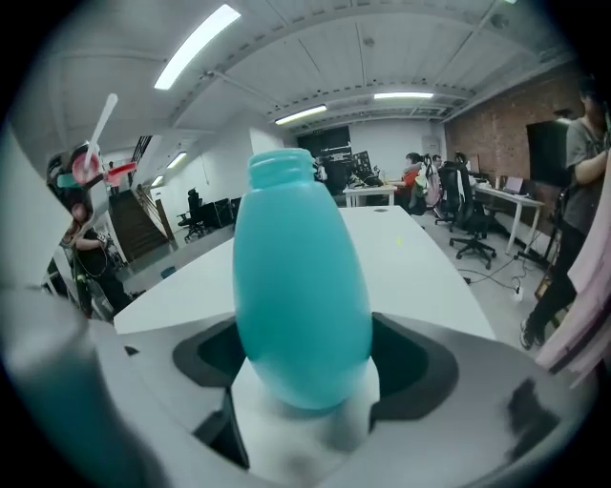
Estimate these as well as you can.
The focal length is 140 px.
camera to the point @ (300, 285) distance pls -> 0.2 ft
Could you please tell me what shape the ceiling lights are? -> Long, narrow strips.
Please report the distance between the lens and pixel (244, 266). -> 0.2 ft
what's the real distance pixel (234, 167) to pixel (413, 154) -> 11.5 ft
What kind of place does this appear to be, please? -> It appears to be an open office or workshop with desks and chairs.
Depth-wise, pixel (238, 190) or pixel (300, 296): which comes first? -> pixel (300, 296)
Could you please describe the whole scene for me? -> A teal bottle without a cap is right in front of the camera, between the dark-tipped jaws of a grey gripper, with a white table beyond it. In the background there are several people, desks, office chairs and screens. The room has a brick wall on the right, a staircase on the left and bright strip lights on the ceiling.
